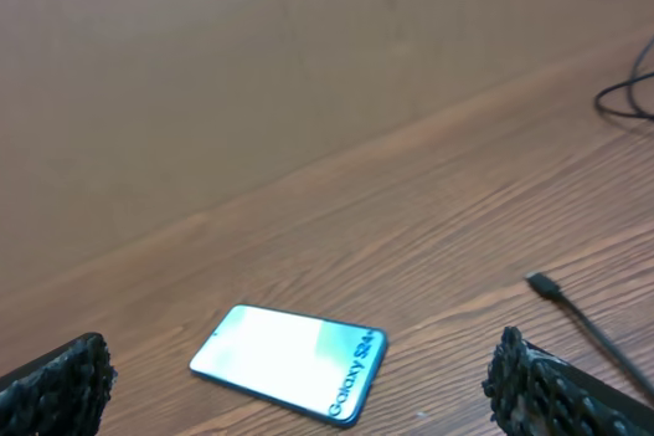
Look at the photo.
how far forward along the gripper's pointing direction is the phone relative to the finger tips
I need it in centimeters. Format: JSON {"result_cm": 15.4}
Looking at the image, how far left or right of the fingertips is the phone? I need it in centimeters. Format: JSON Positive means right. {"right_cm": -0.8}
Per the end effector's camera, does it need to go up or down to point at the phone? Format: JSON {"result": "down"}
